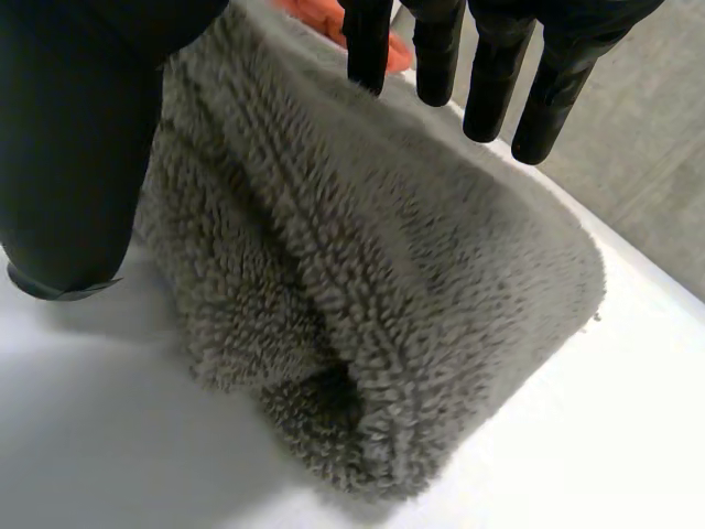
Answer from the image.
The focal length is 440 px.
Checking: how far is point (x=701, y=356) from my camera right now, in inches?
13.2 inches.

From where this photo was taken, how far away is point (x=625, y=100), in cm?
62.0 centimetres.

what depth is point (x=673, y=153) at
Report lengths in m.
0.587 metres.

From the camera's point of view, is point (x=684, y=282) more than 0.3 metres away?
Yep.

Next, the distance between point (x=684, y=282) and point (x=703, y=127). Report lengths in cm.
20.6 centimetres.

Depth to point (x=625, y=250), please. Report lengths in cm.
54.7 centimetres.

